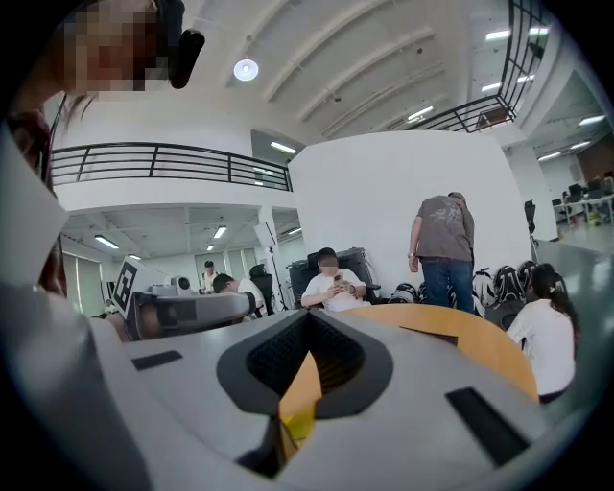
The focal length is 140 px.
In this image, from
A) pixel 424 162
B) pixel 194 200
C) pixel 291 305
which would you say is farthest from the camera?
pixel 291 305

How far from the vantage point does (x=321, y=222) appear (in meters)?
3.236

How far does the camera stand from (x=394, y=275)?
2.125 metres

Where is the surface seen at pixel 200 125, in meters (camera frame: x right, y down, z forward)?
(-2.729, -2.939, 2.560)

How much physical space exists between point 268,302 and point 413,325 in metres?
1.547

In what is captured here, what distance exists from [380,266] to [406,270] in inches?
17.22

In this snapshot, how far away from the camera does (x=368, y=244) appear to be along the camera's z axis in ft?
8.032

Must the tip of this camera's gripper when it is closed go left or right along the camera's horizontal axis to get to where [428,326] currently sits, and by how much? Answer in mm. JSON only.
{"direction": "right", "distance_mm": 526}

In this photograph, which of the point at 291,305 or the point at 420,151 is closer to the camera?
the point at 420,151

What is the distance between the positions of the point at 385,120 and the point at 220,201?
7.408m

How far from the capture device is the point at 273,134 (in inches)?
173.54

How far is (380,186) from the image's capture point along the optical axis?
2208 millimetres

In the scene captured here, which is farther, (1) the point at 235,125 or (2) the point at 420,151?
(1) the point at 235,125

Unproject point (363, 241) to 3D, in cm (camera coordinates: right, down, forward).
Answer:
(98.8, 0.6, 253.1)

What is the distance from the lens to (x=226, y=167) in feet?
9.447

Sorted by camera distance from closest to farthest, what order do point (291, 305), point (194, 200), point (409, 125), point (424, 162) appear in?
point (424, 162), point (194, 200), point (291, 305), point (409, 125)

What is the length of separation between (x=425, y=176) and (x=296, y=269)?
2.603 m

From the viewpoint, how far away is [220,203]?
258.9 centimetres

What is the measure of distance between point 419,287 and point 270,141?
6.156 meters

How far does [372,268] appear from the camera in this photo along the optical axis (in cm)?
240.0

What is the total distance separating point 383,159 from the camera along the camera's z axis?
210.7 cm

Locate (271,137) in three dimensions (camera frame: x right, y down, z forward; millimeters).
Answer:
(-1374, -3776, 4544)

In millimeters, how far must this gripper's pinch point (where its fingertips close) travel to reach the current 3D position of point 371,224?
2560

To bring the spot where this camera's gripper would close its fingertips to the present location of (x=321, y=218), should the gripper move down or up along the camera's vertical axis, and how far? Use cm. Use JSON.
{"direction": "up", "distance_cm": 56.7}

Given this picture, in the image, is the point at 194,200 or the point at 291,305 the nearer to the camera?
the point at 194,200

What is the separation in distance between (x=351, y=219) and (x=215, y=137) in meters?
3.883

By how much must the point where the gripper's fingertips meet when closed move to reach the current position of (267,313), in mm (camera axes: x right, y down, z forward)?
(-465, 771, 1408)
